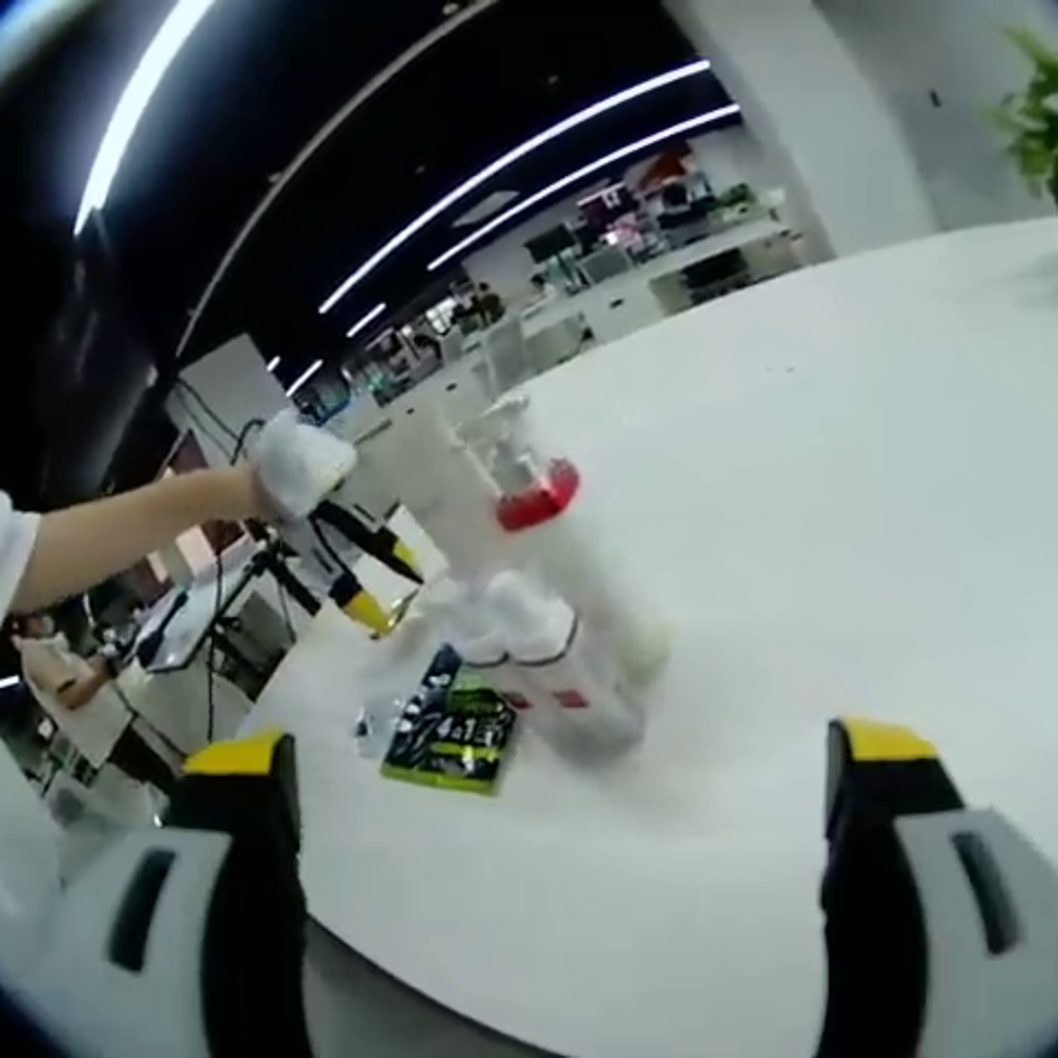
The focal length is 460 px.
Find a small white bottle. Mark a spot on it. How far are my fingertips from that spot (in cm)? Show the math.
Where the fingertips would meet: pixel (598, 715), depth ~ 12.8 cm
Small white bottle: pixel (560, 660), depth ~ 19.0 cm
Forward = object depth - fingertip depth = 19.0 - 12.8 = 6.2 cm
Right of the fingertips ~ -1.1 cm
Down from the fingertips ~ 0.1 cm
Straight-line distance = sqrt(forward**2 + right**2 + down**2) = sqrt(6.2**2 + (-1.1)**2 + 0.1**2) = 6.3 cm
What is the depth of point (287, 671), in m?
0.54
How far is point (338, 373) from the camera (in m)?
4.65
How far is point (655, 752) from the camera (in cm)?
21.2
